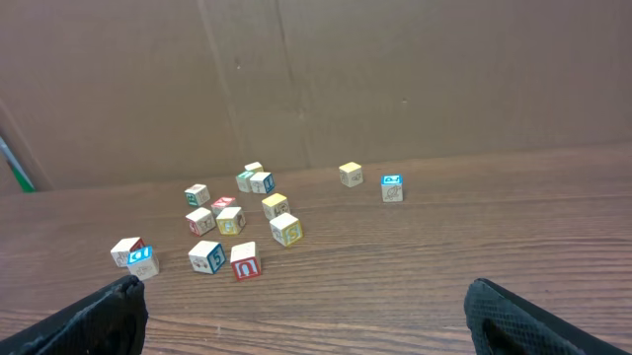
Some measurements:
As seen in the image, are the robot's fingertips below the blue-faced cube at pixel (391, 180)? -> Yes.
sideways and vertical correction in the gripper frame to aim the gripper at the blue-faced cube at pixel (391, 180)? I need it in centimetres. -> Right by 11.4 cm, down by 13.3 cm.
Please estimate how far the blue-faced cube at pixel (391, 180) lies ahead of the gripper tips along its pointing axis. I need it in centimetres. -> Roughly 36.1 cm.
